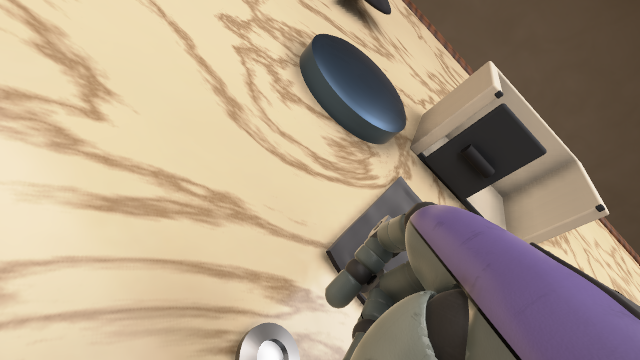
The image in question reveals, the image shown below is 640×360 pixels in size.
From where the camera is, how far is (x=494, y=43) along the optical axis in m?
3.58

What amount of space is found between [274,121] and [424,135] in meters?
0.23

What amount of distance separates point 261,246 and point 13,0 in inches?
8.54

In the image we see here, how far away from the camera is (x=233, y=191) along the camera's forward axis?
0.770 ft

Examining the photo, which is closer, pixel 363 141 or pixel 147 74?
pixel 147 74

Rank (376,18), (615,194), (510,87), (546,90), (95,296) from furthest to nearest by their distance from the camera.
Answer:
(615,194) > (546,90) > (376,18) > (510,87) > (95,296)

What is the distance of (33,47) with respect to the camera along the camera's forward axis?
0.653 ft

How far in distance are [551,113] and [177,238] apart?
4.44 meters

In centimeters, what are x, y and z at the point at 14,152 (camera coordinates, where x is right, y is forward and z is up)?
(-14.9, 16.4, 1.3)

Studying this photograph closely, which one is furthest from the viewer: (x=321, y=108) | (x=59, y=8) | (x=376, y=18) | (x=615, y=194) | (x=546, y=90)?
(x=615, y=194)

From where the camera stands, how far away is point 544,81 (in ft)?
11.73

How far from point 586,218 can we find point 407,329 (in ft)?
1.55

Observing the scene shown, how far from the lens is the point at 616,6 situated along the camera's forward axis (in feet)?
10.13

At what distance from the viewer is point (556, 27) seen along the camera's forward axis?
10.895 feet

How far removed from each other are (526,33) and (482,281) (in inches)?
166.56

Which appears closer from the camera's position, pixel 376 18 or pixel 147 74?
pixel 147 74

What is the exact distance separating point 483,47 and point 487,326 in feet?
13.87

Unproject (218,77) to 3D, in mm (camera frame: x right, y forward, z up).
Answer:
(-88, 292, 89)

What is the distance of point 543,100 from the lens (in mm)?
3662

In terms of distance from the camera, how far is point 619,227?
4002mm

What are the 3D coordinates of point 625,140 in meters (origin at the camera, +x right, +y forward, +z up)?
(3.239, 3.561, 0.419)

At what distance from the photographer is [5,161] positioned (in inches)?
6.27

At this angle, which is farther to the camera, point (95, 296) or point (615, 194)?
point (615, 194)
